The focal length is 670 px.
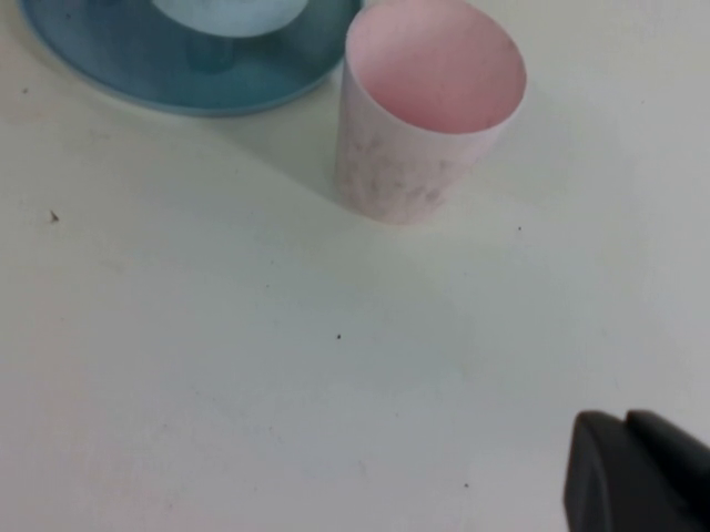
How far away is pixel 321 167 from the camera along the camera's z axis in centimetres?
35.5

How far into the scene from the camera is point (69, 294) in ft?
0.973

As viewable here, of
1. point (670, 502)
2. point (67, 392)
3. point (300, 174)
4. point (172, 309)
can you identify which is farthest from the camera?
point (300, 174)

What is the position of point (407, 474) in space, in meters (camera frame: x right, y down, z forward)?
(0.024, 0.085, 0.293)

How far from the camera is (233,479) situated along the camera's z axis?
0.909ft

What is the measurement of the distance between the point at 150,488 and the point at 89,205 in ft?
0.440

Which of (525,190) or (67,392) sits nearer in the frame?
(67,392)

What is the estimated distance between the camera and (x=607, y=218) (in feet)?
1.252

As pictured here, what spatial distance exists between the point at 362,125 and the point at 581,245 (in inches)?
6.17

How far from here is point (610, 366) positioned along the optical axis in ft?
1.113

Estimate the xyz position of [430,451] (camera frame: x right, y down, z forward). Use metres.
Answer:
(0.035, 0.076, 0.300)

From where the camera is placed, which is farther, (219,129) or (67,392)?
(219,129)

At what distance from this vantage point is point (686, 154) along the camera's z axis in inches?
16.46

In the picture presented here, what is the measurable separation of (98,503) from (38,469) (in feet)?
0.088

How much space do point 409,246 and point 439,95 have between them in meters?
0.076

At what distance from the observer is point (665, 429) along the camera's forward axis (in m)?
0.107

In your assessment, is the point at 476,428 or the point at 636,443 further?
the point at 476,428

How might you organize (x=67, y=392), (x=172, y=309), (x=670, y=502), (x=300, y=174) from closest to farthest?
(x=670, y=502) → (x=67, y=392) → (x=172, y=309) → (x=300, y=174)

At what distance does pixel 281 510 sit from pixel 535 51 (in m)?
0.321

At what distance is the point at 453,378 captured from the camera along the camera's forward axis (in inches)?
12.53

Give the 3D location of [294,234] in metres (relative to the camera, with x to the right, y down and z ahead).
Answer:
(-0.029, -0.023, 0.334)

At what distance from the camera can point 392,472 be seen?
292 mm

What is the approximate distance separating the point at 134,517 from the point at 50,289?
105 mm
